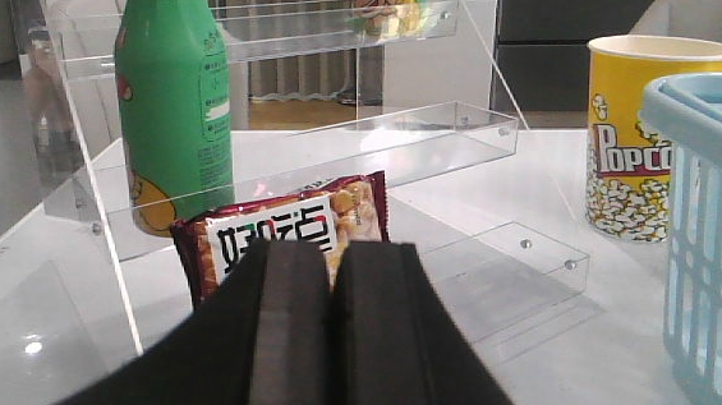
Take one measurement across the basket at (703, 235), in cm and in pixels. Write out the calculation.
Actual size ~ 20.0 cm
Edges: (691, 74), (691, 400)
Size in pixels = 400 - 74 = 326 px
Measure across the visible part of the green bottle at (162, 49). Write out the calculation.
Actual size ~ 6.4 cm
Edges: (114, 52), (226, 46)
Size in pixels = sqrt((226 - 114)**2 + (52 - 46)**2) = 112 px
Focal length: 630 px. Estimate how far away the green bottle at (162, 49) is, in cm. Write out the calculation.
Distance from the camera = focal length * actual size / size in pixels = 630 * 6.4 / 112 = 36.0 cm
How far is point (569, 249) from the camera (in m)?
0.57
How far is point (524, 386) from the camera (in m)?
0.40
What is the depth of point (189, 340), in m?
0.08
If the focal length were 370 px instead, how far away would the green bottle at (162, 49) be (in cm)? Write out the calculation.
Distance from the camera = focal length * actual size / size in pixels = 370 * 6.4 / 112 = 21.1 cm
